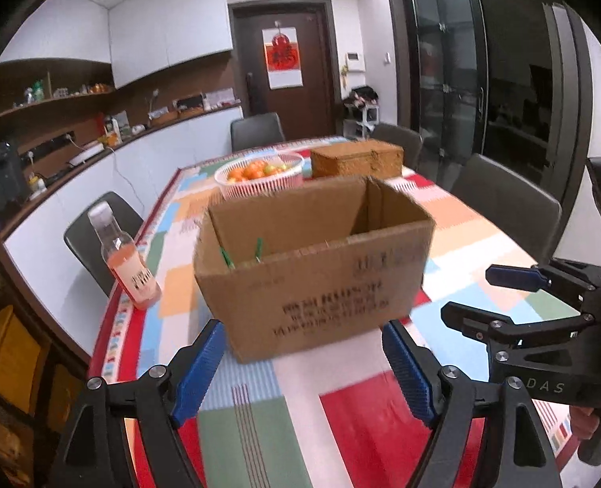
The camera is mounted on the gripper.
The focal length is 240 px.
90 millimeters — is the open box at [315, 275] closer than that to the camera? no
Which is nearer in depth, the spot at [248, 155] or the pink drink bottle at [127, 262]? the pink drink bottle at [127, 262]
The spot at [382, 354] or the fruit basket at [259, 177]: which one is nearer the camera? the spot at [382, 354]
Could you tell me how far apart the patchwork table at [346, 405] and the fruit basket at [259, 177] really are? 534 millimeters
